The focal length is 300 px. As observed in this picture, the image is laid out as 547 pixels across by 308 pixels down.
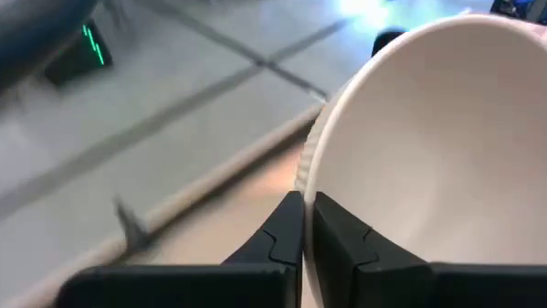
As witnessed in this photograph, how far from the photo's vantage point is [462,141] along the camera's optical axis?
0.151 m

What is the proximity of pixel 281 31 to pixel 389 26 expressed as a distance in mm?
924

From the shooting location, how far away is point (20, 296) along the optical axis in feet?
3.932

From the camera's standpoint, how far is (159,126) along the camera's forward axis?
6.026 ft

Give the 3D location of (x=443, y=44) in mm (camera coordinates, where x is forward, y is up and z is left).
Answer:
(119, 45, -70)

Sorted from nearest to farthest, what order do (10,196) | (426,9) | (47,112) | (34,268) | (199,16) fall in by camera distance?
(34,268) < (10,196) < (47,112) < (426,9) < (199,16)

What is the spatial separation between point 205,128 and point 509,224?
68.49 inches

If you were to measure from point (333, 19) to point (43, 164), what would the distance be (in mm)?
2444

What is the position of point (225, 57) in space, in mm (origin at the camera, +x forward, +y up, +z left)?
(2344, 763, 380)

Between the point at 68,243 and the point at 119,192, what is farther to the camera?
the point at 119,192

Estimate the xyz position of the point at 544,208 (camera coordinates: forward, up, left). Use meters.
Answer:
(0.143, -0.027, -0.135)

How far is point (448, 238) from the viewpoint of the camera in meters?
0.154

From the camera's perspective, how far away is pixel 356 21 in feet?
8.518

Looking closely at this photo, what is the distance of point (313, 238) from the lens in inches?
3.60

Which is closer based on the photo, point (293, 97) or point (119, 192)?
point (119, 192)

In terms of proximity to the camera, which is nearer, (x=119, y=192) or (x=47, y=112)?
(x=119, y=192)

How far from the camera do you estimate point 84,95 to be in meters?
2.130

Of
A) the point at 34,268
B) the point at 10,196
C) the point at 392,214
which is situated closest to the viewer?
the point at 392,214

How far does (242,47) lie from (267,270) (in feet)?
8.402

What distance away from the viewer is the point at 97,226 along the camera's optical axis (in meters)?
1.385

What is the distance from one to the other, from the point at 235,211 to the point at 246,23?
267.9cm

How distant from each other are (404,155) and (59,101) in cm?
253.0

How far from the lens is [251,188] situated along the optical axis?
40.9 centimetres
